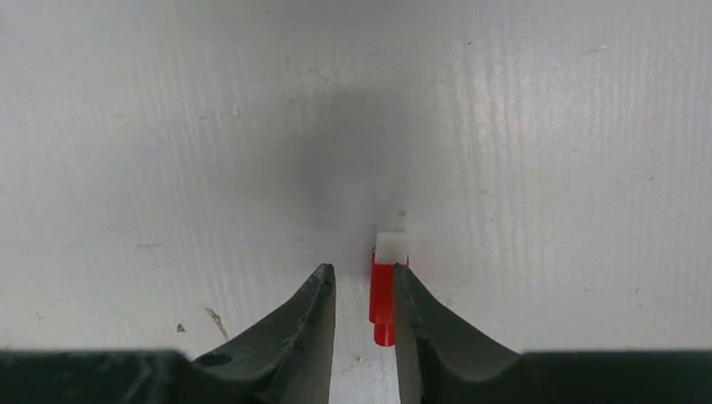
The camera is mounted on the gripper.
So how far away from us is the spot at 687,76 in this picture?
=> Roughly 0.145 m from the viewpoint.
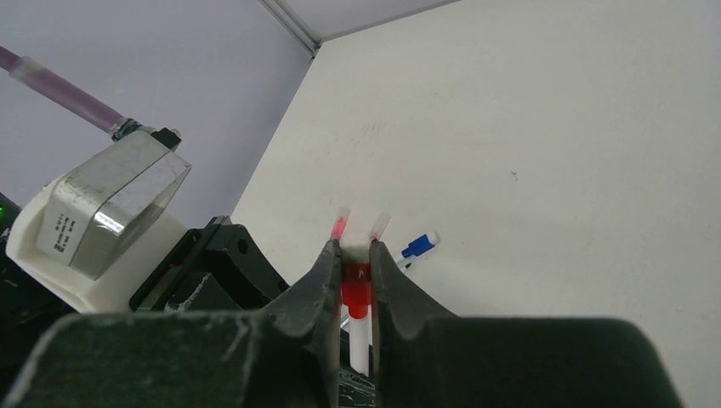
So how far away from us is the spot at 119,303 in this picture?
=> Roughly 0.141 m from the viewpoint.
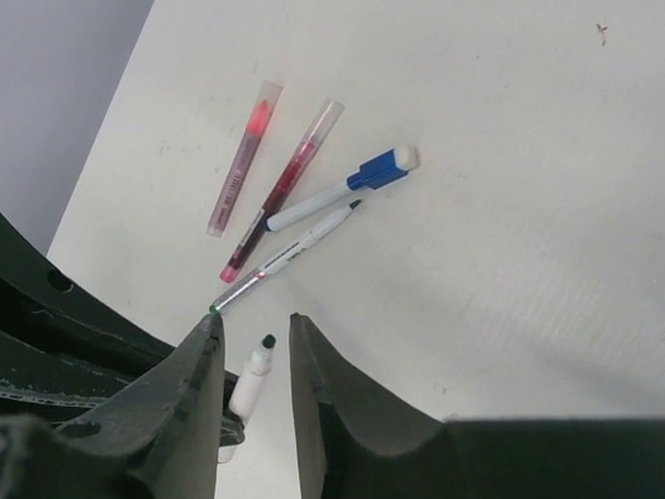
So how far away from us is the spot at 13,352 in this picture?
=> Roughly 0.150 m from the viewpoint.
